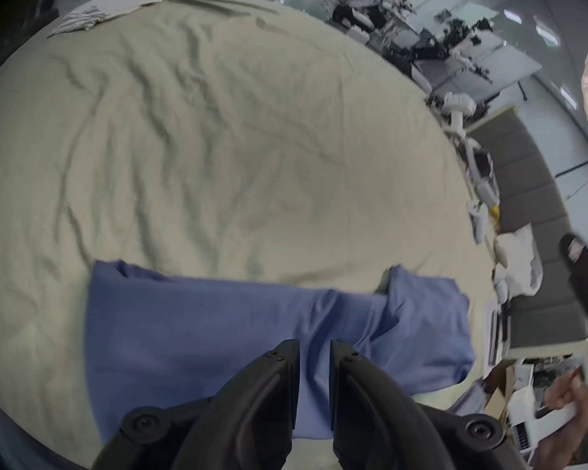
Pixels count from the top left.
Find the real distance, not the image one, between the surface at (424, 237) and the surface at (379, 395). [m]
0.304
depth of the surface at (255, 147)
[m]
0.206
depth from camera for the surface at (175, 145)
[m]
0.168
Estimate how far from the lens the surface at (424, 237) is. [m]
0.295
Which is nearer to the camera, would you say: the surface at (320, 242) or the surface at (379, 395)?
surface at (379, 395)
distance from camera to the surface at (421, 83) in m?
1.745
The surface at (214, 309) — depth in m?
0.139
